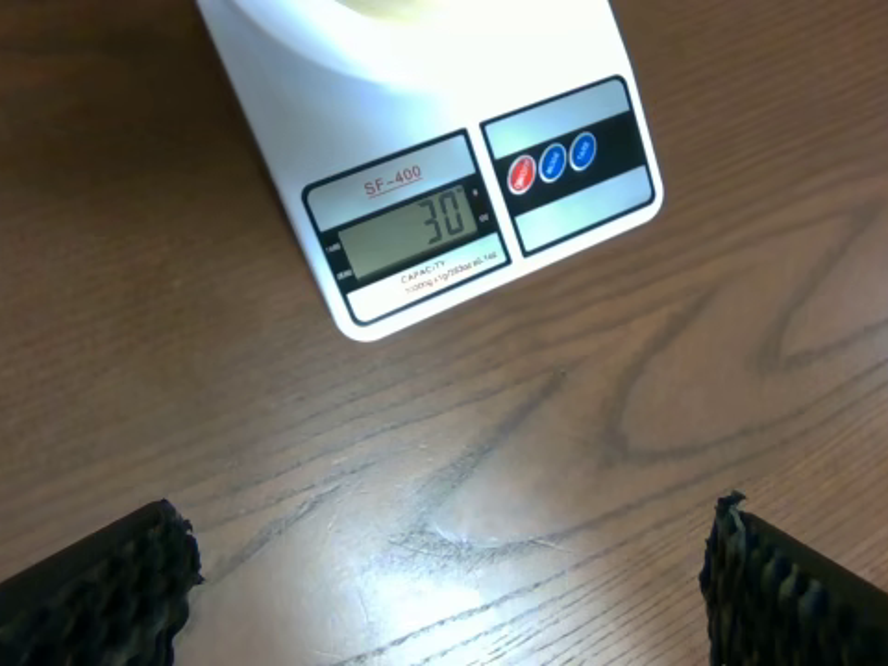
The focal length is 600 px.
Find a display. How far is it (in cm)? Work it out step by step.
Position in the image: (431, 222)
Opposite edges: (346, 256), (470, 207)
Span in the image = √((470 − 346)² + (256 − 207)²) = 133 px
True span ≈ 5.1 cm
Depth = focal length × true span ÷ span in the image = 600 × 5.1 ÷ 133 = 23.0 cm
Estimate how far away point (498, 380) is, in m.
0.259
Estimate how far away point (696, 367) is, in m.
0.285
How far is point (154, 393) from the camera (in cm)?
22.3
